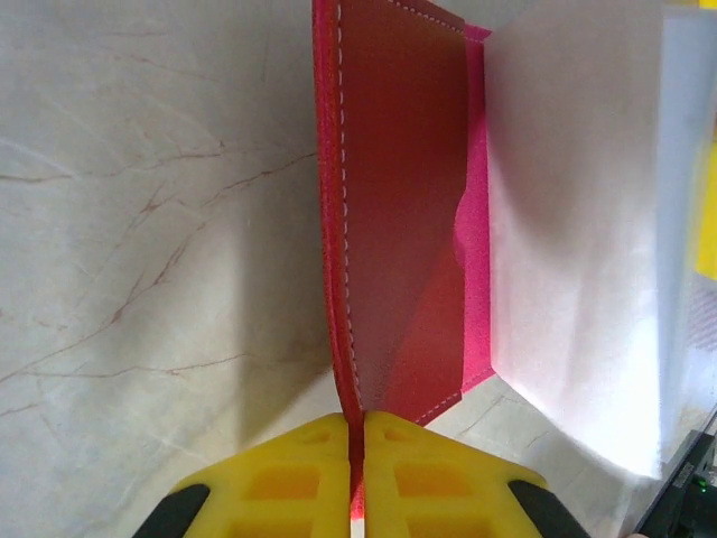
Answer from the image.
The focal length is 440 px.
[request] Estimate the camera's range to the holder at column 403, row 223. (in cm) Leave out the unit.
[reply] 10.5
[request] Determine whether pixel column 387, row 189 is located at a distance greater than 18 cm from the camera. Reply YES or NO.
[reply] NO.
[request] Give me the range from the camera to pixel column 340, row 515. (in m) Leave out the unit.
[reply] 0.056
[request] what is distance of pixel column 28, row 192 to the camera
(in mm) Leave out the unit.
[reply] 61
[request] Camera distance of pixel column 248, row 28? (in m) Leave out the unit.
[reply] 0.079
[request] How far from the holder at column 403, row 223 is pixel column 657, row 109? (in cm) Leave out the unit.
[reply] 5.3
